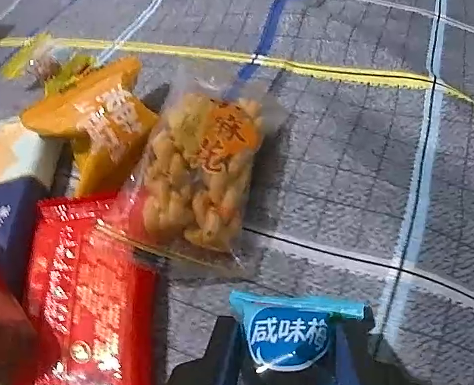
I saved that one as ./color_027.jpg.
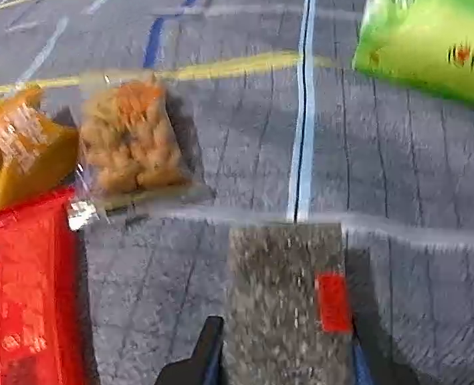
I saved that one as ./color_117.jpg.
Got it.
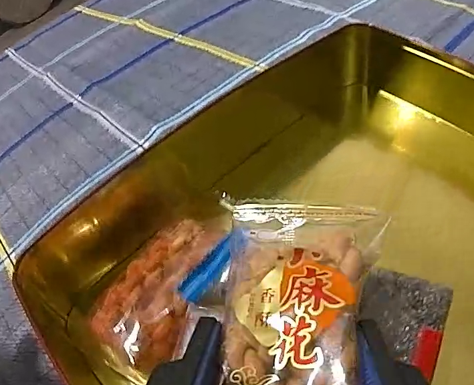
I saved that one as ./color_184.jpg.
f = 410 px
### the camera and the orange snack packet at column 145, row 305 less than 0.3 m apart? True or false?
true

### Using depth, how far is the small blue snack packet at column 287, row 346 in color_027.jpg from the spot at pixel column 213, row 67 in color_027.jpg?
~0.171 m

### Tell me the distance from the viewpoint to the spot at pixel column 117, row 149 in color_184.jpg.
~0.264 m

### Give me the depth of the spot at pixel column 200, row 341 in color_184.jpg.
~0.100 m

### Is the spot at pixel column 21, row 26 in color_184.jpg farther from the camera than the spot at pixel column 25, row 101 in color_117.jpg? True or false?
true

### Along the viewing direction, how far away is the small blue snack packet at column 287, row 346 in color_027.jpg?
~0.105 m

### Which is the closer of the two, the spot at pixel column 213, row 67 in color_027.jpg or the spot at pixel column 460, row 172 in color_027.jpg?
the spot at pixel column 460, row 172 in color_027.jpg

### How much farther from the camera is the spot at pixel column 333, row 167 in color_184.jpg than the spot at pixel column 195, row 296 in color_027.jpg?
0.076 m

